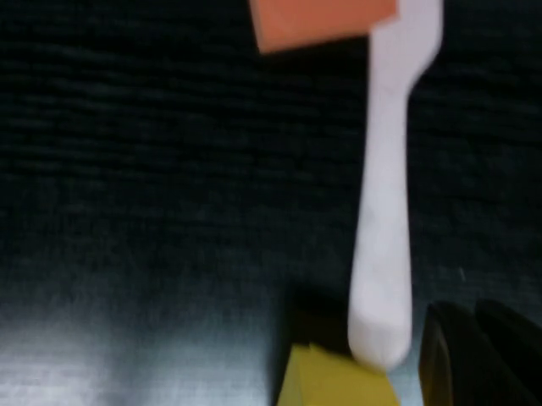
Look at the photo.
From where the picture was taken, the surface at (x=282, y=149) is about 0.178m away.
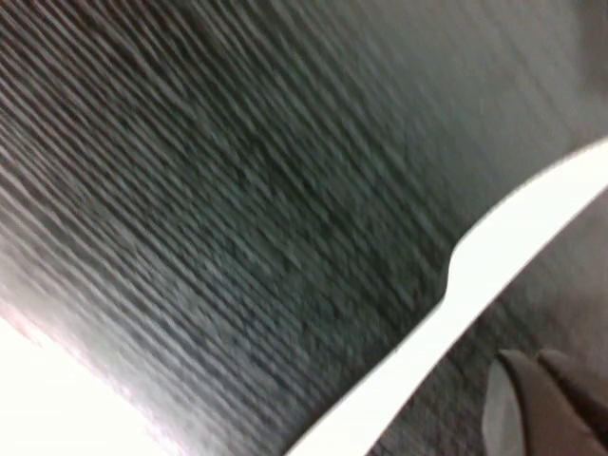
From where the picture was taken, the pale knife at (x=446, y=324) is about 0.215m away.
